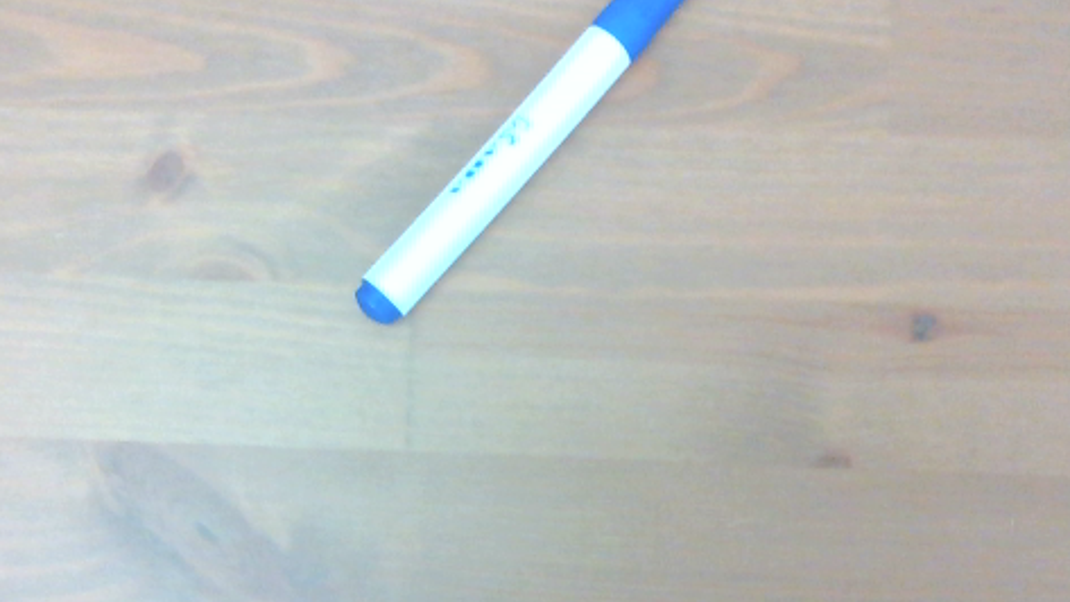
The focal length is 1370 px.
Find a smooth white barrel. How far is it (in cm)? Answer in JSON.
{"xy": [501, 173], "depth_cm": 37.9}
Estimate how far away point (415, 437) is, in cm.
38.9
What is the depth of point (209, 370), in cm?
39.0
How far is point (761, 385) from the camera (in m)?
0.391
